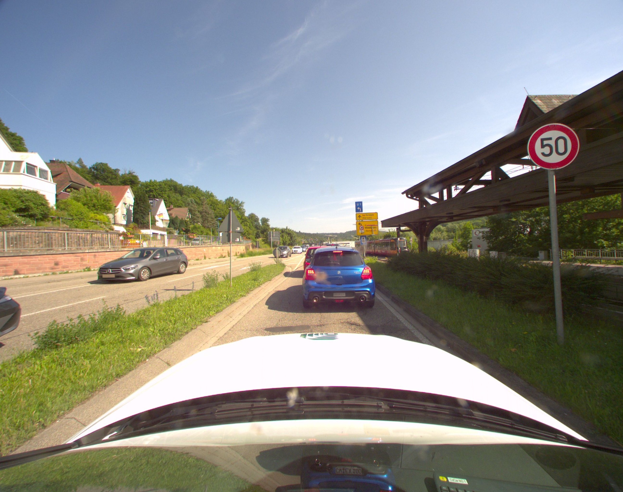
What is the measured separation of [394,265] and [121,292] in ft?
36.4

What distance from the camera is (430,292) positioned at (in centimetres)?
638

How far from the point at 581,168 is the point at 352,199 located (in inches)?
618

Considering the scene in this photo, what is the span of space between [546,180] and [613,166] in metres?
0.80

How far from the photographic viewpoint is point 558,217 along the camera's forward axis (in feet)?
73.9

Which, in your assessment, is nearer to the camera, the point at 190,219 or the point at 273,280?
the point at 273,280

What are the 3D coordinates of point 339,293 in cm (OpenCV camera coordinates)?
(54, 111, 536)

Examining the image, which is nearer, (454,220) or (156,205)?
(454,220)

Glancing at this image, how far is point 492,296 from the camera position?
529 cm

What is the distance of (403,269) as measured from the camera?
10.7m

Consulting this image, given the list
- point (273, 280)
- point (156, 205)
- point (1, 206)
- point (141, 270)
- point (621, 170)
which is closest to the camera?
point (621, 170)

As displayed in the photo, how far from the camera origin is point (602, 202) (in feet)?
64.1

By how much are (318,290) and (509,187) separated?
5.22 m

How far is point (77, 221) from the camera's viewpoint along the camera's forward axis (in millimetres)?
21130

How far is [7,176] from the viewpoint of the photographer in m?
21.7

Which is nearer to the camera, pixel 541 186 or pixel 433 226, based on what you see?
pixel 541 186

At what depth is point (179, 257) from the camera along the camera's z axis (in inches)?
519

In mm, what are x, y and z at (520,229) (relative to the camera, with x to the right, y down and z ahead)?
(25139, -1819, 28583)

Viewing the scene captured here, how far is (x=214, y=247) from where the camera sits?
27.3m

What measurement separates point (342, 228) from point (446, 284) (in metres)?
12.5

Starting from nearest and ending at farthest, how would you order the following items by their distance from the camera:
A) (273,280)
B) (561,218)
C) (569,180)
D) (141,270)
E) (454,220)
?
(569,180)
(273,280)
(141,270)
(454,220)
(561,218)

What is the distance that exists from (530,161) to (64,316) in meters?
9.31

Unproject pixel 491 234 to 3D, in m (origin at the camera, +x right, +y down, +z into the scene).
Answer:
(24.97, -1.39, 33.17)
